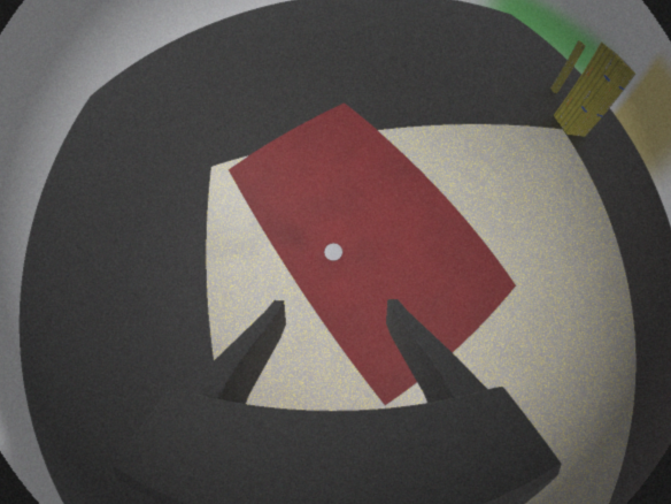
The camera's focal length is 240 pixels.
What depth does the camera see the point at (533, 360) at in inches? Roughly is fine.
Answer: The point at (533, 360) appears at a camera distance of 11 in.
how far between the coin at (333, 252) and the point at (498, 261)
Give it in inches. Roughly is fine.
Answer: The point at (498, 261) lies at a distance from the coin at (333, 252) of about 10 in.
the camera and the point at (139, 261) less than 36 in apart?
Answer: No
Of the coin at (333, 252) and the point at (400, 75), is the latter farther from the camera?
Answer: Yes
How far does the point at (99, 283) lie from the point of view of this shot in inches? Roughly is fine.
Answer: The point at (99, 283) sits 46 in from the camera.
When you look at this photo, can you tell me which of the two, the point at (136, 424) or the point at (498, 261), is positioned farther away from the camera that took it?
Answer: Of the point at (136, 424) and the point at (498, 261), the one with the larger depth is the point at (136, 424).
